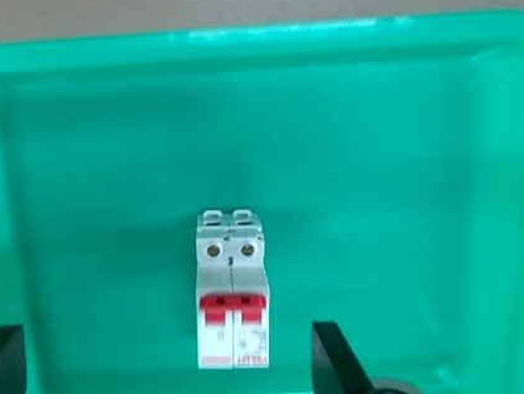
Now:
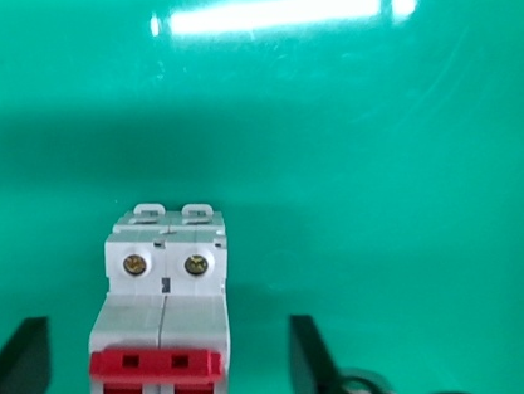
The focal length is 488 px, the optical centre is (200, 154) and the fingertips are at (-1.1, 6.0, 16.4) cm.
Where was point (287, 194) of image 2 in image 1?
[296, 201]
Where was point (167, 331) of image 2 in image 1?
[236, 285]
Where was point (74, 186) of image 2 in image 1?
[165, 200]
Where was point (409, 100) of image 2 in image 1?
[373, 141]
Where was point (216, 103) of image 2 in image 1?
[251, 148]
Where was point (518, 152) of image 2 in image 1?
[442, 170]
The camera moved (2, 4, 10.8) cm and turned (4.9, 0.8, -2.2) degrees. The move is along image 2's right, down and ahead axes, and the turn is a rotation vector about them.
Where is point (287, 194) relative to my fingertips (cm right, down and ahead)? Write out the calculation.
Same point in image 1: (296, 201)
Lens distortion: small
Corrected for the turn = (296, 201) rotated by (-4.9, -0.8, 2.2) degrees = (287, 247)
Disparity in y = 247 − 194 = 53 px
Pixels from centre = 247 − 154 = 93 px
Depth = (focal length × move down − pixels from centre × move ahead) ÷ disparity = (488 × 4 − 93 × 10.8) ÷ 53 = (1952 − 1004.4) ÷ 53 = 947.6 ÷ 53 = 17.9 cm
Right of the camera = (x − centre x) × depth ÷ focal length = (287 − 200) × 17.9 ÷ 488 = 3.2 cm
Down from the camera = (y − centre y) × depth ÷ focal length = (194 − 154) × 17.9 ÷ 488 = 1.5 cm
From the fingertips = (right, down, depth) − fingertips = (3.2, 1.5, 17.9) − (-1.1, 6.0, 16.4) = (4.3, -4.5, 1.5) cm
Would the fingertips close on that exact spot? no
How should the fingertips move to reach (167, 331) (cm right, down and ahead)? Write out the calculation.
Same point in image 1: (236, 285)
Lens distortion: small
Corrected for the turn = (236, 285) rotated by (-4.9, -0.8, 2.2) degrees = (224, 332)
Disparity in x = 224 − 167 = 57 px
Pixels from centre = 224 − 200 = 24 px
Depth = (focal length × move right − pixels from centre × move ahead) ÷ disparity = (488 × 2 − 24 × 10.8) ÷ 57 = (976 − 259.2) ÷ 57 = 716.8 ÷ 57 = 12.6 cm
Right of the camera = (x − centre x) × depth ÷ focal length = (167 − 200) × 12.6 ÷ 488 = -0.9 cm
Down from the camera = (y − centre y) × depth ÷ focal length = (331 − 154) × 12.6 ÷ 488 = 4.6 cm
From the fingertips = (right, down, depth) − fingertips = (-0.9, 4.6, 12.6) − (-1.1, 6.0, 16.4) = (0.2, -1.4, -3.8) cm
Would the fingertips close on that exact spot? no
